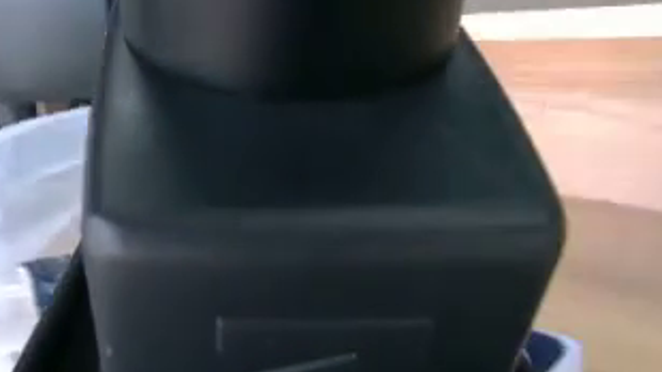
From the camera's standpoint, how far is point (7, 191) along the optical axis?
0.507 meters

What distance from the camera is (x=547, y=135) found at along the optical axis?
1.923 feet

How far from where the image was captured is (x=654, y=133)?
52.3cm

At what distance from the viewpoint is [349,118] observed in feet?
0.204

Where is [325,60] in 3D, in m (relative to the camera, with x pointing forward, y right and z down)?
(0.061, -0.001, -0.010)

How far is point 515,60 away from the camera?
57.7 centimetres

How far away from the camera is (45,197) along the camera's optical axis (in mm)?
527

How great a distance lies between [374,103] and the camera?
6.4cm

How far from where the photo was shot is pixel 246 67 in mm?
61

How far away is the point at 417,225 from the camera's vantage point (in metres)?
0.056

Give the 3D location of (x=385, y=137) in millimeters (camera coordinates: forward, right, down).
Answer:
(61, 4, -4)

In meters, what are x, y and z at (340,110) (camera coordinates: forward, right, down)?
(0.063, 0.001, -0.007)
